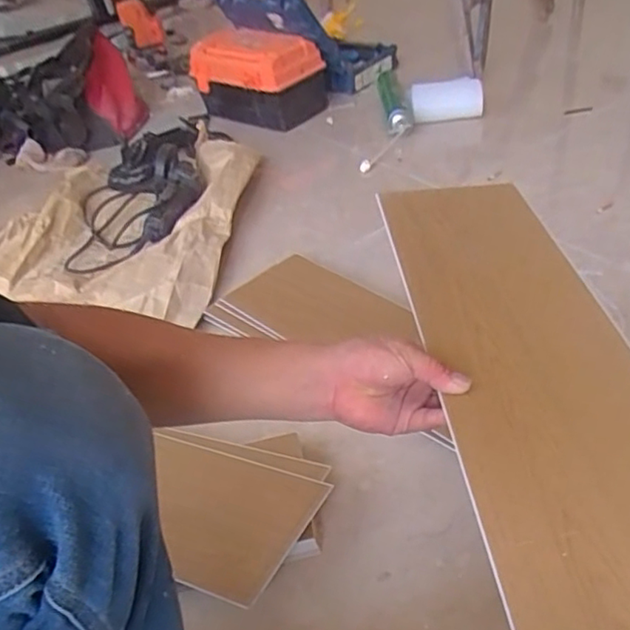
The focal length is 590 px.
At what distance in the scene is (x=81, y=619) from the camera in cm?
30.8

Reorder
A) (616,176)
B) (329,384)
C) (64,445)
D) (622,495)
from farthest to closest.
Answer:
(616,176) > (329,384) > (622,495) > (64,445)

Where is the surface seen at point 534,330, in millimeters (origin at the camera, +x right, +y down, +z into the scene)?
(204, 15, 522)

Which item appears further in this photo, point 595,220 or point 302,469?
point 595,220

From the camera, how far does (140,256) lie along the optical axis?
4.188 ft

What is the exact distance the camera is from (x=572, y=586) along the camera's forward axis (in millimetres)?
315

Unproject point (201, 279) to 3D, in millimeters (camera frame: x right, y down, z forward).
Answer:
(-206, -52, 1223)

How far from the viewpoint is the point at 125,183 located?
167.9 cm

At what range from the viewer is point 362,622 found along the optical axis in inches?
24.11

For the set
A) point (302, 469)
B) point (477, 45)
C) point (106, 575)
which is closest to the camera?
point (106, 575)

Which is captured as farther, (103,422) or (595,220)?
(595,220)

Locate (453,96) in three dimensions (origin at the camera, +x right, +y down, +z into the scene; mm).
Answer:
(395, -571, 1718)

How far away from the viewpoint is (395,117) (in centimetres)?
168.7

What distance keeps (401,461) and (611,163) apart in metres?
1.04

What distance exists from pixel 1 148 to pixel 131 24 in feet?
2.48

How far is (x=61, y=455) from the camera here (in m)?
0.27

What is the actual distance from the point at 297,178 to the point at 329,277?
662 mm

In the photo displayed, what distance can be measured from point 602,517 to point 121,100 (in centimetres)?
194.5

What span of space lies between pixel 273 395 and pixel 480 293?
0.24 m

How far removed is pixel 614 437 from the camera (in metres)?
0.40

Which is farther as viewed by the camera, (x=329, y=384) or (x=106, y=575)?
(x=329, y=384)

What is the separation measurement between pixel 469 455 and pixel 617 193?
43.70 inches

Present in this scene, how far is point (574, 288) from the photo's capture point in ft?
1.86
